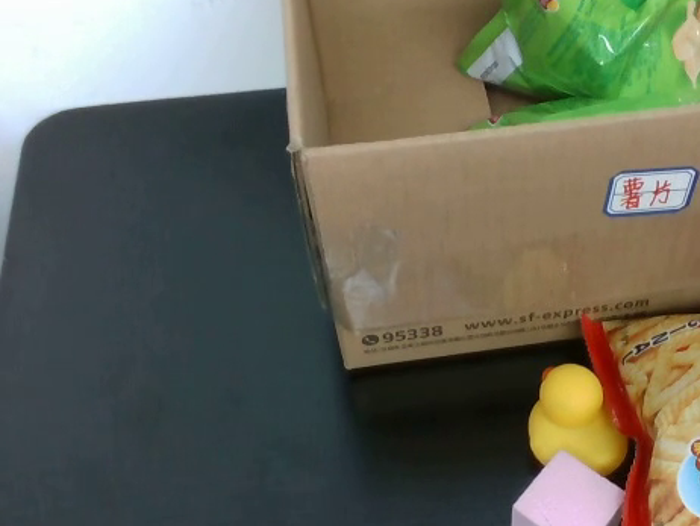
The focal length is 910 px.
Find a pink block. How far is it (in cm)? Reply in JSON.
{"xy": [567, 514], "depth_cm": 39.5}
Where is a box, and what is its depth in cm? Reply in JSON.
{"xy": [459, 241], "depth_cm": 40.2}
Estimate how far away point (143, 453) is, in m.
0.45
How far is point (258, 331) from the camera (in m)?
0.50
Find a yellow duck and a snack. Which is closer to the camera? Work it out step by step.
Yellow duck: pixel (570, 420), depth ≈ 42.8 cm
Snack: pixel (581, 29), depth ≈ 47.8 cm
Depths: 42.8 < 47.8
Closer: yellow duck
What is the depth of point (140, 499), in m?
0.44
